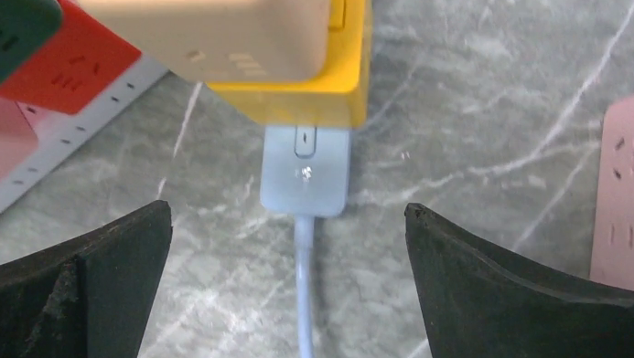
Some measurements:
In three-dimensional space, how far apart are point (31, 162) and point (105, 309), in m? Roughly is fine. Reply in plain English.
Roughly 0.19 meters in a straight line.

Is point (105, 309) nearer the camera than point (273, 173), or is it the reverse? Reply in plain English.
Going with point (105, 309).

Estimate depth: point (31, 162). [m] Roughly is fine. Reply in plain English.
It's about 0.24 meters away.

I'm wondering how far point (333, 143) is from point (335, 342). [m] Roughly is fine. Reply in plain English.
It's about 0.11 meters.

What depth would a depth sensor at the camera report for point (456, 183), in m? Roughly is fine. Reply in plain English.
0.21 meters from the camera.

Depth reading at point (335, 342), in m? Roughly is fine. Reply in plain English.
The camera is 0.22 meters from point (335, 342).

